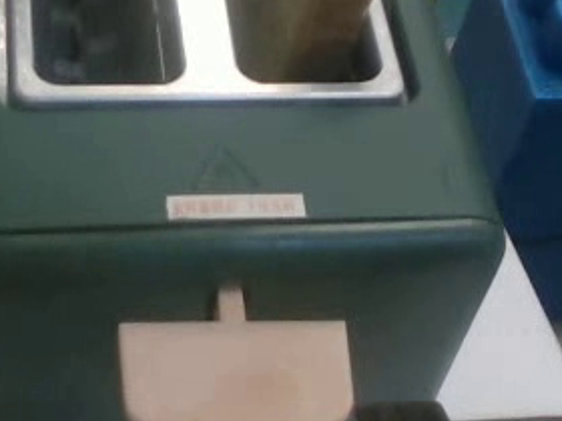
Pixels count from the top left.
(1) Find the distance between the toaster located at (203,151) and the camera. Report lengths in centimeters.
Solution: It's roughly 28 centimeters from the lens.
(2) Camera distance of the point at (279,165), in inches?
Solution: The point at (279,165) sits about 11 inches away.
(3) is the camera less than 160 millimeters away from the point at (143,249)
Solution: No
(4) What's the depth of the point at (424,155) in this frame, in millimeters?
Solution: The camera is 286 millimeters from the point at (424,155).
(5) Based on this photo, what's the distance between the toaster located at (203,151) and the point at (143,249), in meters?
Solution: About 0.03 meters apart.
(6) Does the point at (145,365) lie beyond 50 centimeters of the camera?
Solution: No
